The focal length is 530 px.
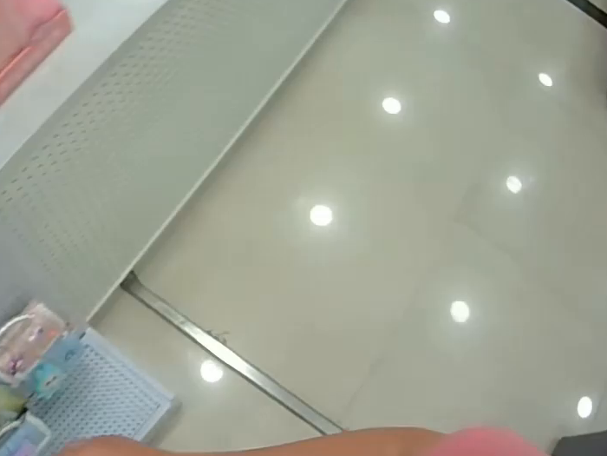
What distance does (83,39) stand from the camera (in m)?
0.770

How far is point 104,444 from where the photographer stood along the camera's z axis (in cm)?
41.0

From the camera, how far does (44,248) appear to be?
925 mm

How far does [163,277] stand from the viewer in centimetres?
168.5

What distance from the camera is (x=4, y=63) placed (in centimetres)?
64.8
